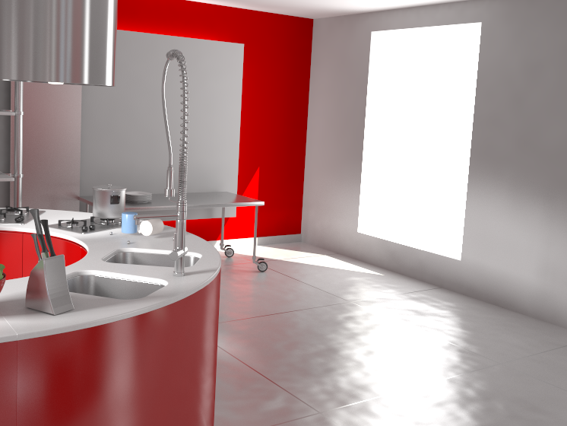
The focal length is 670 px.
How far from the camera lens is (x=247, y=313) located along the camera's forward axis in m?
5.22

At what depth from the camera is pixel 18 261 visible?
141 inches

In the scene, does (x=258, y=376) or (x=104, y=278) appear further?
(x=258, y=376)

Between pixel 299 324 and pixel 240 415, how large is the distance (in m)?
1.55

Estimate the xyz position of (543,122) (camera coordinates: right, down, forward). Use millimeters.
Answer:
(2063, -715, 5337)

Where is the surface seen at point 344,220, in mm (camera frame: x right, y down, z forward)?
(669, 86, 7387)

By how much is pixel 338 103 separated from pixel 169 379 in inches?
208

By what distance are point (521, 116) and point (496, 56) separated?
0.58 metres

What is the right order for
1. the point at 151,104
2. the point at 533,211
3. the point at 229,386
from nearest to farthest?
the point at 229,386 < the point at 533,211 < the point at 151,104

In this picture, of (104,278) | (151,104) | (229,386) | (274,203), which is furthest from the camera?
(274,203)

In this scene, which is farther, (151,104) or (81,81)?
(151,104)

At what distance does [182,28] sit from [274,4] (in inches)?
38.2

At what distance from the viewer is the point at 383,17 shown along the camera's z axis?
22.1 feet

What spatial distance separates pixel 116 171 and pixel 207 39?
1582 mm

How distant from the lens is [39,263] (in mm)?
2198

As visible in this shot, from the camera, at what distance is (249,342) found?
4.58 m

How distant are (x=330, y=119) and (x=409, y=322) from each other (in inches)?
119

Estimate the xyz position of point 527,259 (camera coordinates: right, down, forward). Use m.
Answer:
(1.99, 0.38, 5.53)

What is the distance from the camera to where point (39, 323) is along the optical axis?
2.11 m

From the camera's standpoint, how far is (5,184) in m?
5.75

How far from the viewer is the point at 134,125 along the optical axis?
633 centimetres

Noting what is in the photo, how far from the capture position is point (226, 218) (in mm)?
7431

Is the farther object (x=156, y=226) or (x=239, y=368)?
(x=239, y=368)
